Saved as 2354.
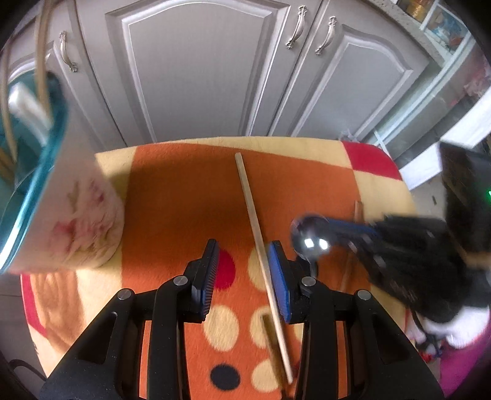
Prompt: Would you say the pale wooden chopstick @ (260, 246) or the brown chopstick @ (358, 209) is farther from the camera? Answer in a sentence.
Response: The brown chopstick sits farther back.

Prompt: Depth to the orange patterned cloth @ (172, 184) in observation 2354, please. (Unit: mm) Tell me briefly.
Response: 172 mm, roughly.

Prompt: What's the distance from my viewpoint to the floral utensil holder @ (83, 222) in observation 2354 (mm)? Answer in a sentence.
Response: I'd estimate 80 mm.

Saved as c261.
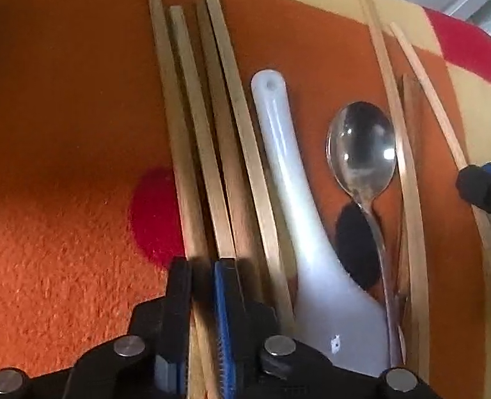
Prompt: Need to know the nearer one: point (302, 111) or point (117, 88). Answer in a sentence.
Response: The closer one is point (117, 88).

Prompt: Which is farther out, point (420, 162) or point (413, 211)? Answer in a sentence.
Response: That would be point (420, 162).

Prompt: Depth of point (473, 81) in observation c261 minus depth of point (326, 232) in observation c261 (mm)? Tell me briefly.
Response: 72 mm.

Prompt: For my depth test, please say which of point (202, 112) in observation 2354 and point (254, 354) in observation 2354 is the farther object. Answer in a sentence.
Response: That's point (202, 112) in observation 2354.

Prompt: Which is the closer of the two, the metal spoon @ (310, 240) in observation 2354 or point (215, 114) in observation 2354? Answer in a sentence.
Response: The metal spoon @ (310, 240) in observation 2354 is closest.

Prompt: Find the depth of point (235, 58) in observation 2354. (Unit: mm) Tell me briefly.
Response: Estimated at 307 mm.

